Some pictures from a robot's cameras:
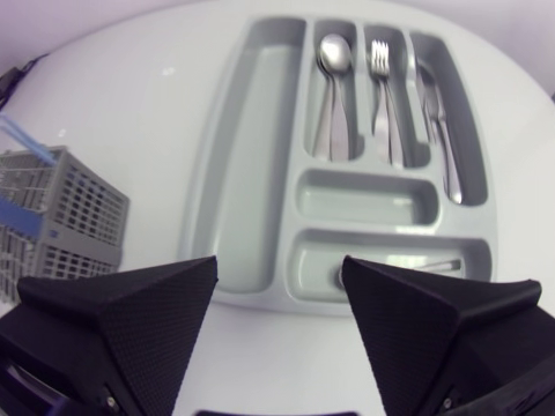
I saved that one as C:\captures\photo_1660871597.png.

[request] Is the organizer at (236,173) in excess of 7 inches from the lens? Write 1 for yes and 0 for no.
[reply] 1
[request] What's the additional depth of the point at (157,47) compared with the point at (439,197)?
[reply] About 7.5 inches.
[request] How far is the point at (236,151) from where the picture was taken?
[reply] About 11.0 inches.
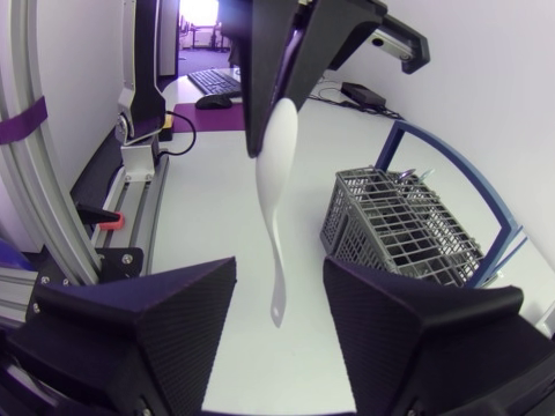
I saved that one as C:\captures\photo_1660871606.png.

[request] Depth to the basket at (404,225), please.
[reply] About 10.8 inches.
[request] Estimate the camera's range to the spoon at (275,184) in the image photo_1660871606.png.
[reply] About 3.5 inches.
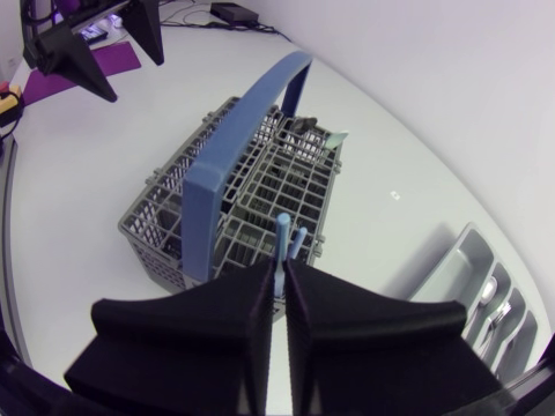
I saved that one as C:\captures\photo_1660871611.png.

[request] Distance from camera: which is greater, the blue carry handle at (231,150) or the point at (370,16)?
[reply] The point at (370,16).
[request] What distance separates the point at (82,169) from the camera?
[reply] About 12.8 inches.
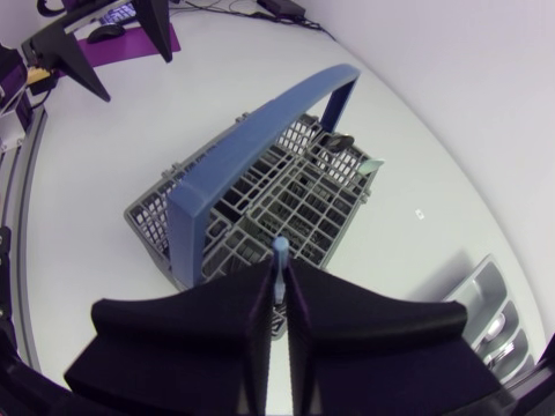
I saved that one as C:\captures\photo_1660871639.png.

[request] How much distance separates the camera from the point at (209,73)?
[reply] About 19.9 inches.
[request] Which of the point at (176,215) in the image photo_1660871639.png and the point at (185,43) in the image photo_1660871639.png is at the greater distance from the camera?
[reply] The point at (185,43) in the image photo_1660871639.png.
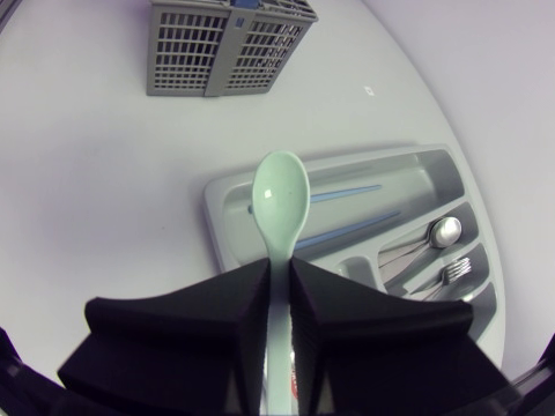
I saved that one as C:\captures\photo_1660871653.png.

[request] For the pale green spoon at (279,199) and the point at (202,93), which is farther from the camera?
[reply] The point at (202,93).
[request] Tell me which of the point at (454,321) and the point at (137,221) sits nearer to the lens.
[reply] The point at (454,321).
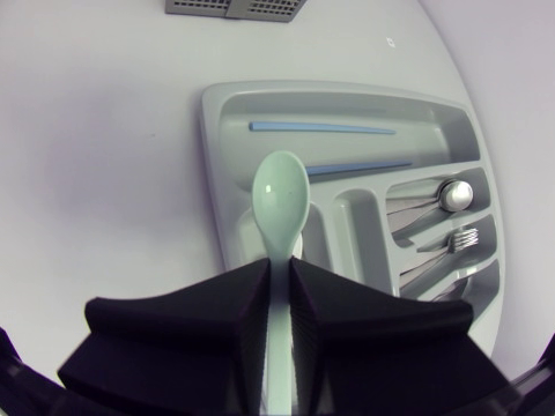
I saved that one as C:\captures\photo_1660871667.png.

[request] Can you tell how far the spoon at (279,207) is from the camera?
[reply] About 4.1 inches.
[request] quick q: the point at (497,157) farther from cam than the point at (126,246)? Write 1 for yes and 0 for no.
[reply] 1
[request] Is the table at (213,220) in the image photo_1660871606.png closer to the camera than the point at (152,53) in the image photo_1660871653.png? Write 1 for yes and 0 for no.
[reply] 0
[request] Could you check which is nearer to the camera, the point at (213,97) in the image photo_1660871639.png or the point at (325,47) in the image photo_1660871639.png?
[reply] The point at (213,97) in the image photo_1660871639.png.
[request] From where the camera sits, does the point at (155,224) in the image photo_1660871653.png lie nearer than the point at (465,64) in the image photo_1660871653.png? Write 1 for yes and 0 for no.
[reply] 1
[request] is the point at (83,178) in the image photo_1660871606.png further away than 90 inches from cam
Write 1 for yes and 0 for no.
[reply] 0
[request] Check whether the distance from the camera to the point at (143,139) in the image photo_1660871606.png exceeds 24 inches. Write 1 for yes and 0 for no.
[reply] 0
